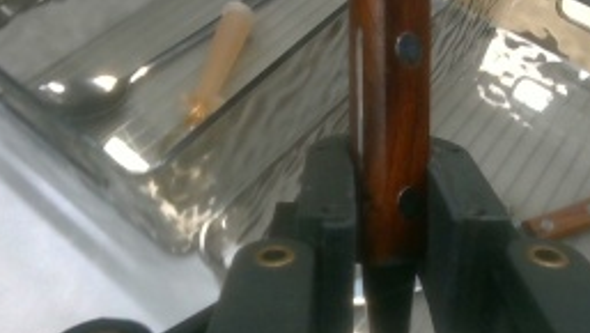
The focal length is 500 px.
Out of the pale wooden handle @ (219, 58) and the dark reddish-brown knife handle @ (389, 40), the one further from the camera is the pale wooden handle.
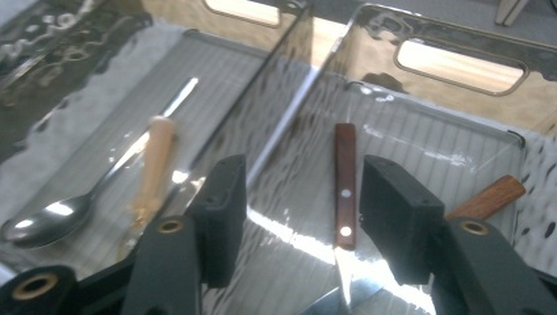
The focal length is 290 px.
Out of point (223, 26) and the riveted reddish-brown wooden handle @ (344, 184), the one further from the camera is point (223, 26).
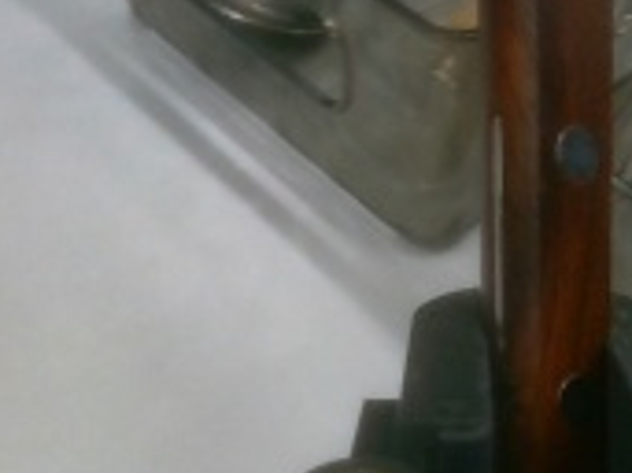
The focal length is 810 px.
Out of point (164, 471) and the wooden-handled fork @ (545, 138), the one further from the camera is point (164, 471).
